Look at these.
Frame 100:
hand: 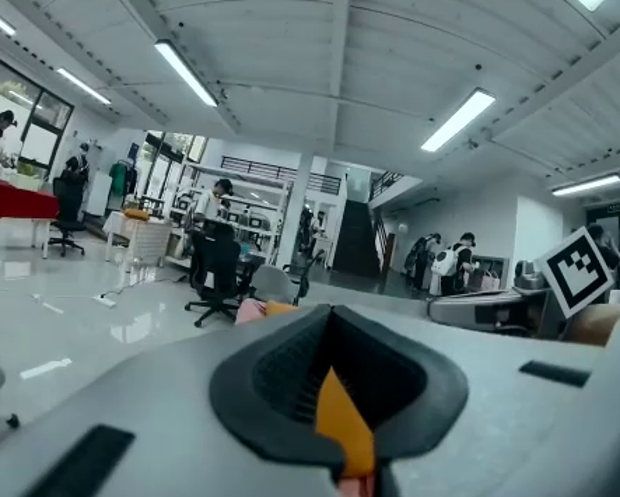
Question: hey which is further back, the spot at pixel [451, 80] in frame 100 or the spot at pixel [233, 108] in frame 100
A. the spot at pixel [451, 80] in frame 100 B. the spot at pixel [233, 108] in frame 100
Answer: B

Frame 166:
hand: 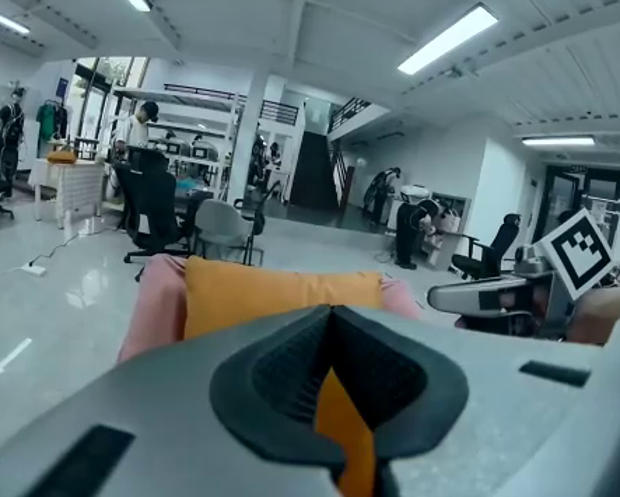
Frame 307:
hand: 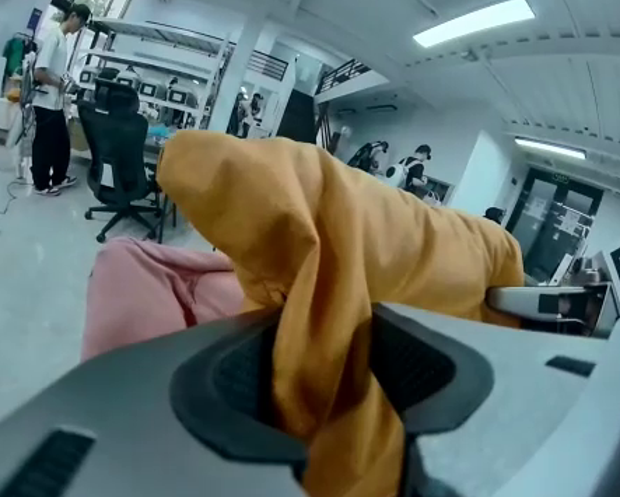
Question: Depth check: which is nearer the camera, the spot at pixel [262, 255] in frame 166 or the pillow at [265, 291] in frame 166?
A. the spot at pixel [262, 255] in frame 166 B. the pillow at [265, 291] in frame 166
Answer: B

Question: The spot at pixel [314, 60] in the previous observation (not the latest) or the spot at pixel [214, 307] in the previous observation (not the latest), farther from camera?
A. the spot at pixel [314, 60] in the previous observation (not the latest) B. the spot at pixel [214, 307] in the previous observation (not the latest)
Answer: A

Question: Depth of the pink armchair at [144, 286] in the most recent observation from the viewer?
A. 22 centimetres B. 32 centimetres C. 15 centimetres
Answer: A

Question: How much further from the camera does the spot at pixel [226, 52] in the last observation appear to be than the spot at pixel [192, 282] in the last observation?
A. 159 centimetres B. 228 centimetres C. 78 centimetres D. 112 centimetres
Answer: A

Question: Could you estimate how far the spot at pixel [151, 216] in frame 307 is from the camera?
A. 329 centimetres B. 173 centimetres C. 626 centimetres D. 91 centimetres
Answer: B

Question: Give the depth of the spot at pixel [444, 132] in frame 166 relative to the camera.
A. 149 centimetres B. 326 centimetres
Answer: B

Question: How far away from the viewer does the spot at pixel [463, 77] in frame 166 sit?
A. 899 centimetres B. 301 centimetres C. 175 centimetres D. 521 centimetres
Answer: C

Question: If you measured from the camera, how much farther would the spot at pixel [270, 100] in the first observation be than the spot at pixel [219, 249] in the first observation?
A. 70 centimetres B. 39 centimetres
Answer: A

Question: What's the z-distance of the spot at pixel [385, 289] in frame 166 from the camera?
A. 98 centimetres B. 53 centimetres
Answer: B

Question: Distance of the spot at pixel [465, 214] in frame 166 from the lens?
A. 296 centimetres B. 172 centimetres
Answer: A

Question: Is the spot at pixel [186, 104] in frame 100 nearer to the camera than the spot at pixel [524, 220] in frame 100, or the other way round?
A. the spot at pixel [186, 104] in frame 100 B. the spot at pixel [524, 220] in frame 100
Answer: B

